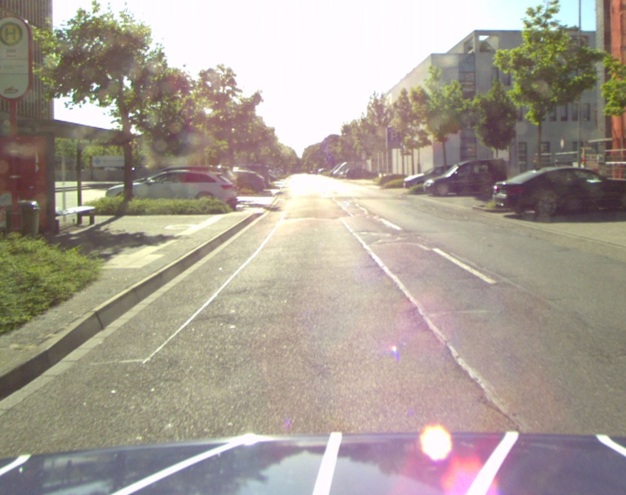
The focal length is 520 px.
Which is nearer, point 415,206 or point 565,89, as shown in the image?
point 565,89

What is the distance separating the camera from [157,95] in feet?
53.8

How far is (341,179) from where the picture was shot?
74577 millimetres

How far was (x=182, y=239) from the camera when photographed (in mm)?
11646

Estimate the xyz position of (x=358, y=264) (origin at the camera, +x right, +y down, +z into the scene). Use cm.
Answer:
(78, 26, 885)

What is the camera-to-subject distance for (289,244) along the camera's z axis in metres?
11.3

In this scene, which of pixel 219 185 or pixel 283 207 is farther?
pixel 283 207

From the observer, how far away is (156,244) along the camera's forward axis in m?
10.9

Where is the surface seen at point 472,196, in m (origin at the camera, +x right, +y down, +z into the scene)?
(8.01, -2.58, 25.58)

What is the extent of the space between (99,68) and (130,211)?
14.3 feet

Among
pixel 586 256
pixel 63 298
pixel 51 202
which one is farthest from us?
pixel 51 202

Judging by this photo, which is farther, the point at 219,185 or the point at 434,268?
the point at 219,185

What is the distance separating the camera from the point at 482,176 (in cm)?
2576

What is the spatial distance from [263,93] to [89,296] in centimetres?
2300

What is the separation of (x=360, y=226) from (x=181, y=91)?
7373 millimetres

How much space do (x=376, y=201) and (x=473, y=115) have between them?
26.1 ft

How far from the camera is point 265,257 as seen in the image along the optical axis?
10.0 metres

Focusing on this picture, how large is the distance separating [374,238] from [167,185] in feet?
32.3

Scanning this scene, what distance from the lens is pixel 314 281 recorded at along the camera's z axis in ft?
24.9

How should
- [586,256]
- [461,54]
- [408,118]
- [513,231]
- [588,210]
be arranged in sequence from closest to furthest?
1. [586,256]
2. [513,231]
3. [588,210]
4. [408,118]
5. [461,54]

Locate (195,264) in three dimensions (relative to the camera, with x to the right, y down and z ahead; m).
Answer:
(-2.02, 0.25, 9.22)

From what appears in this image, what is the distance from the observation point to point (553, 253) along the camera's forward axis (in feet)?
31.4

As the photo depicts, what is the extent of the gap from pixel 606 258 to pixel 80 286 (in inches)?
331
